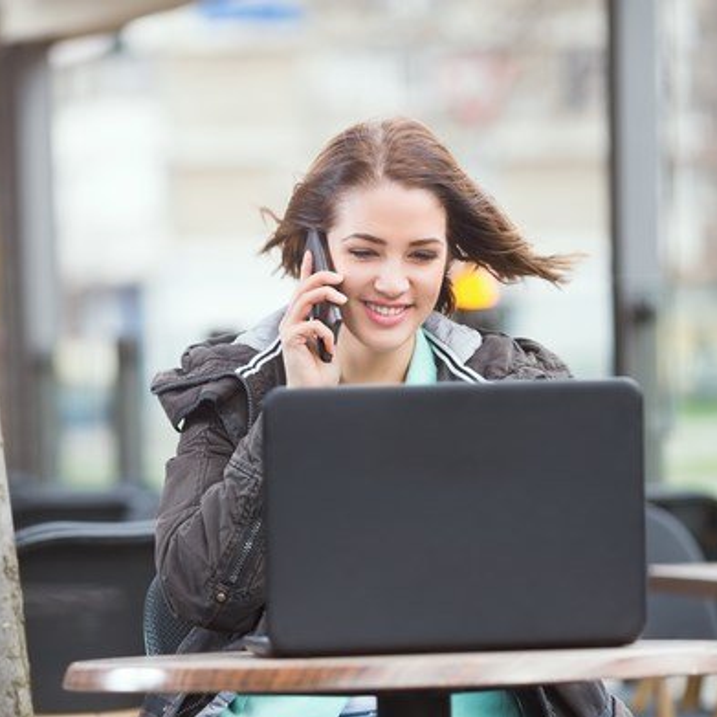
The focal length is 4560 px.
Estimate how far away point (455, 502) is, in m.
3.960
